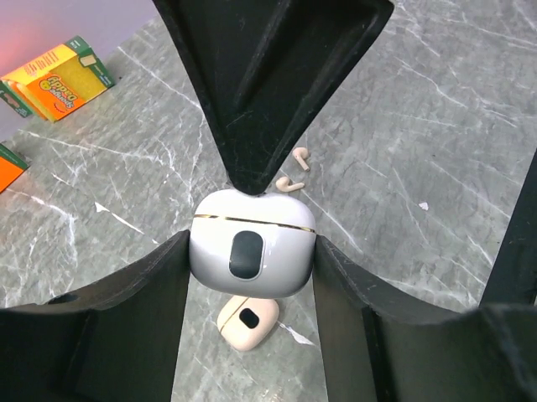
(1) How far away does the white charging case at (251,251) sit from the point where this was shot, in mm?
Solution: About 127 millimeters
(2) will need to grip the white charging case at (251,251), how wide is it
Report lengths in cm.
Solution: About 5.1 centimeters
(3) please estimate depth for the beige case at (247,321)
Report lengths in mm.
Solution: About 281 millimeters
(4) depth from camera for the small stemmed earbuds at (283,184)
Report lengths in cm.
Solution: About 36.8 centimeters
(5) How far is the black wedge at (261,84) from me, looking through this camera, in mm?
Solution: About 107 millimeters
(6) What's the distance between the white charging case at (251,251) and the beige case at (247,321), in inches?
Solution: About 6.9 inches
